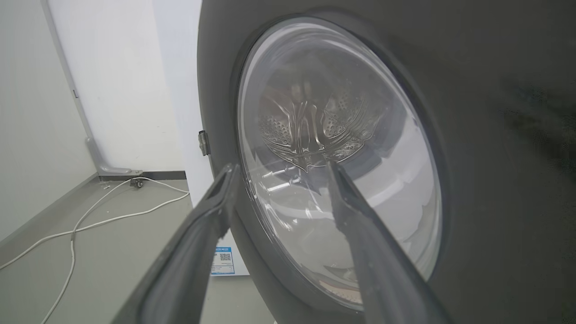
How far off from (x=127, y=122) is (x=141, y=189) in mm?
327

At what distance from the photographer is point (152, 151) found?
1.068 meters

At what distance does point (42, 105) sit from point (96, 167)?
0.370 metres

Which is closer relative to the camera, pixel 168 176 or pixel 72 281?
pixel 72 281

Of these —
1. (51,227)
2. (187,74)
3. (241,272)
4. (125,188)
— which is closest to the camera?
(187,74)

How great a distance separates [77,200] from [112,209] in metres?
0.201

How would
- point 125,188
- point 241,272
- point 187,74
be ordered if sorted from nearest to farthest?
1. point 187,74
2. point 241,272
3. point 125,188

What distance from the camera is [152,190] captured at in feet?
3.471

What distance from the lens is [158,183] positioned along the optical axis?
1115 millimetres

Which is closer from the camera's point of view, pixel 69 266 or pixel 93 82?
pixel 69 266

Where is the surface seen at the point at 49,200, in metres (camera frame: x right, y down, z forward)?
(-0.937, 0.181, 0.828)

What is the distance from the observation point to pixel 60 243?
29.73 inches

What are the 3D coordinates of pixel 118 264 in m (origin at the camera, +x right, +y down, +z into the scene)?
(-0.538, 0.353, 0.688)

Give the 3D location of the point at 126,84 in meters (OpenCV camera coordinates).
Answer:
(-0.683, -0.298, 0.925)

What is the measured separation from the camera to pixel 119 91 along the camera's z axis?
36.83 inches

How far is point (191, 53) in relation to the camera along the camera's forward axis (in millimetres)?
378

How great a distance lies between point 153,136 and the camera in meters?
1.032

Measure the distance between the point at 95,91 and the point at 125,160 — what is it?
0.342m

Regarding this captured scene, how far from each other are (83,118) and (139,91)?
1.014 feet

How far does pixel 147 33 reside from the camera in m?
0.843

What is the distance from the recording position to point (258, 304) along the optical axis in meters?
0.574

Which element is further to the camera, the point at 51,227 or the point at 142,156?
the point at 142,156

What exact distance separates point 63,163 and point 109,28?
1.919 feet
